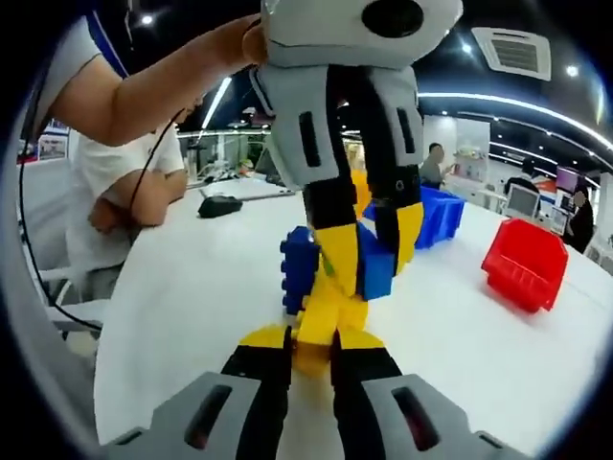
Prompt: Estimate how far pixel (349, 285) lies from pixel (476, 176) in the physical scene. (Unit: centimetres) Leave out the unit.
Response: 395.6

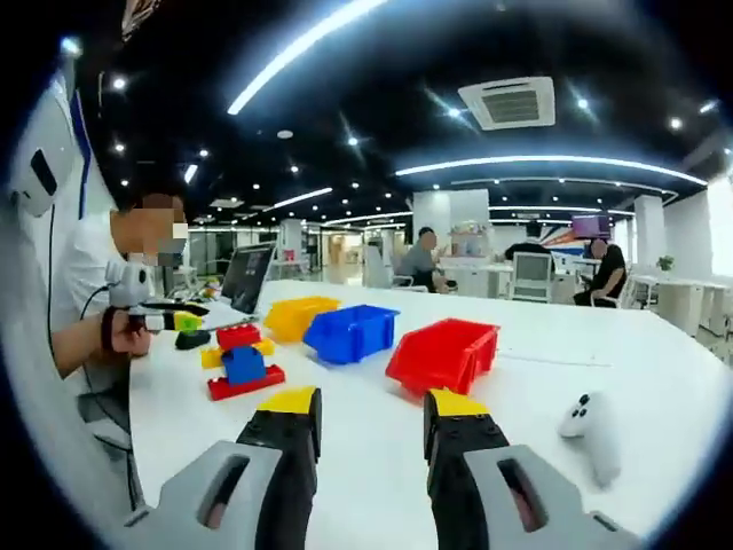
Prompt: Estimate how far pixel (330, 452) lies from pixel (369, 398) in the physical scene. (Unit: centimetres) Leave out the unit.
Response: 11.8

